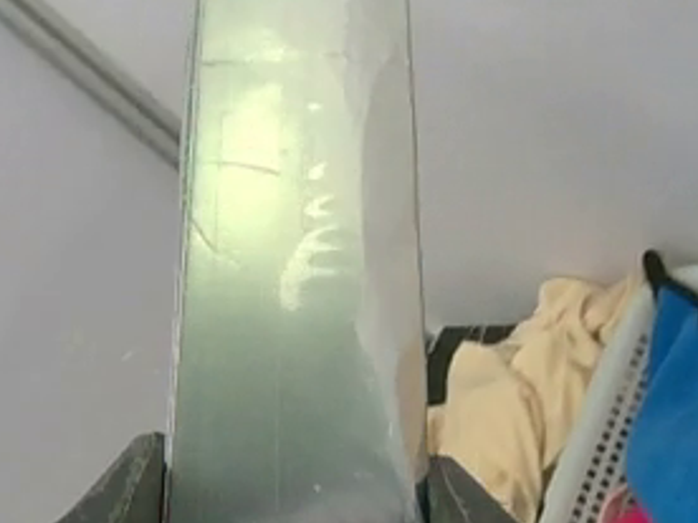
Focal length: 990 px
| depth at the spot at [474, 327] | 1.041 metres |
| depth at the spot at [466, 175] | 0.805 metres |
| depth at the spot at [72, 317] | 0.883 metres |
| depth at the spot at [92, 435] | 0.887 metres |
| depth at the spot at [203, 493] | 0.124 metres |
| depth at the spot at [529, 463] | 0.807 metres |
